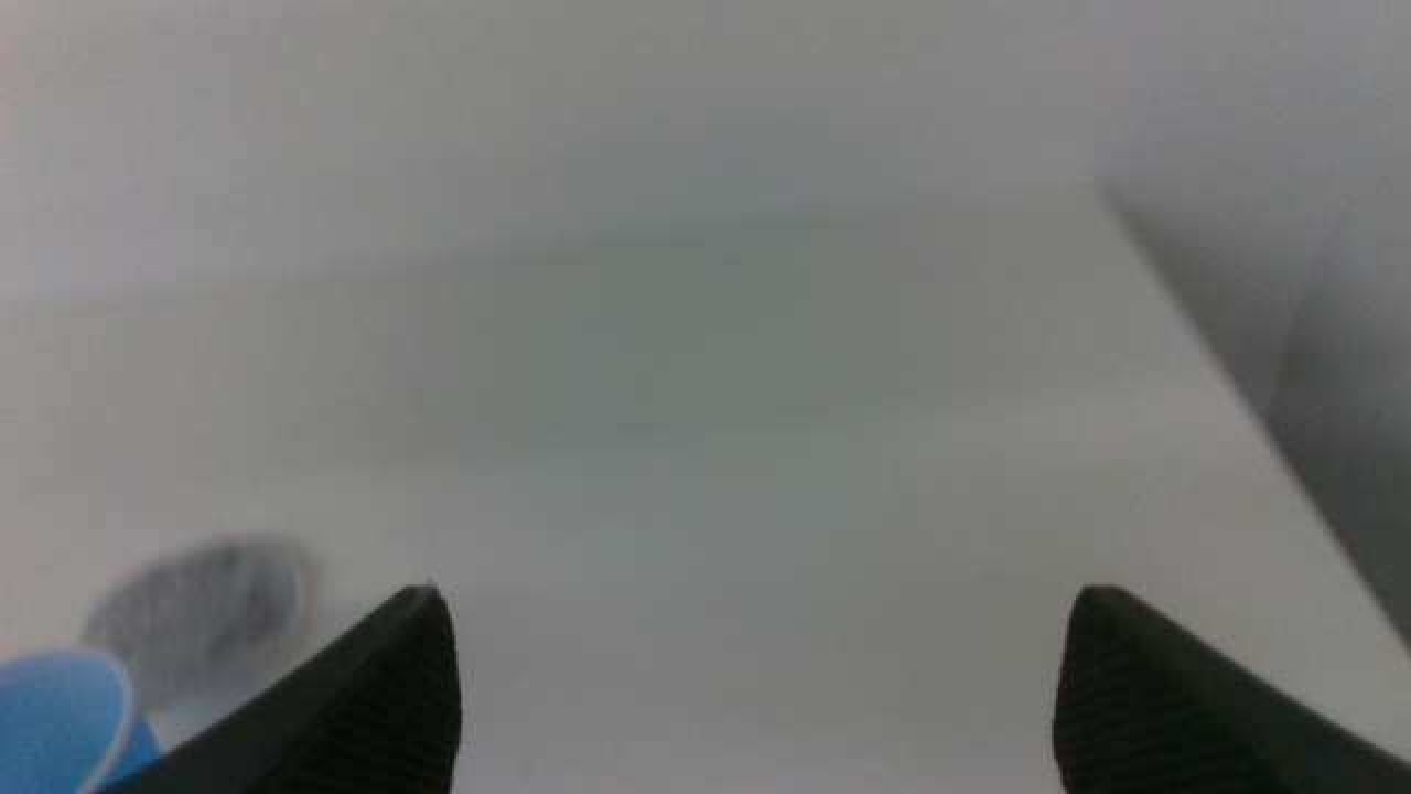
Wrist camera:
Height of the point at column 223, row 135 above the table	0.100 metres
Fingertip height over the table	0.192 metres
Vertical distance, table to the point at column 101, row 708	0.063 metres
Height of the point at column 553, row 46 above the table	0.123 metres
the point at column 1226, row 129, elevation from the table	0.024 metres
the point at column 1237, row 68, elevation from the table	0.060 metres
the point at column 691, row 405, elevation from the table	0.000 metres
